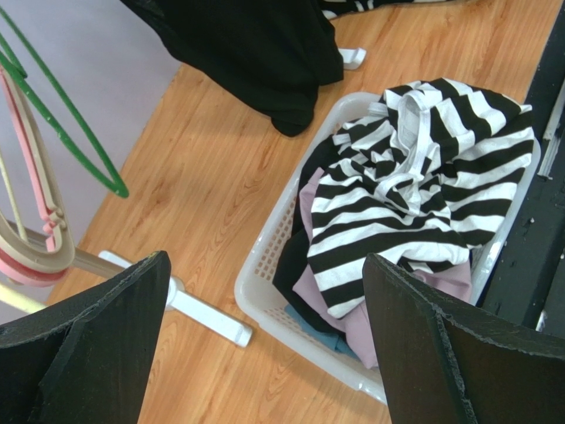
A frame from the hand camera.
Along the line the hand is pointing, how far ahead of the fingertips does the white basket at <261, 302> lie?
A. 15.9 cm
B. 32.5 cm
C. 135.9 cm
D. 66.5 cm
A
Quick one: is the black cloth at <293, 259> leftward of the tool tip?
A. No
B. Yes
A
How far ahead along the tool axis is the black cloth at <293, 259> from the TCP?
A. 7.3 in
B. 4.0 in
A
